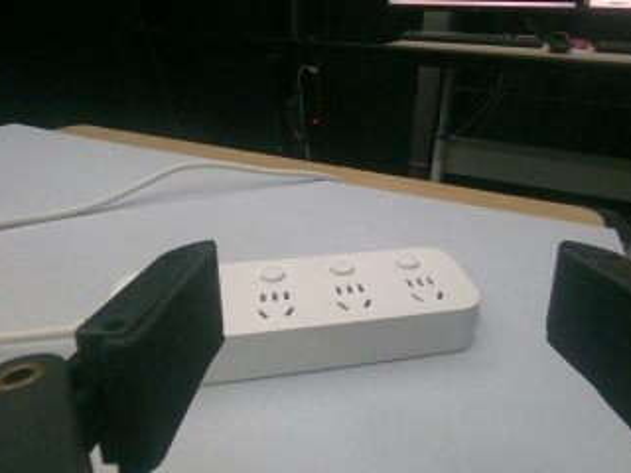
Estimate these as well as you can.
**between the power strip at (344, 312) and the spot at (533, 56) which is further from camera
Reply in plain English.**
The farther one is the spot at (533, 56).

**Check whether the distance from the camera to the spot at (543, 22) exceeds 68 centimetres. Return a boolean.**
true

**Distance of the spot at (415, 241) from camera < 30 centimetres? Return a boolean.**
false

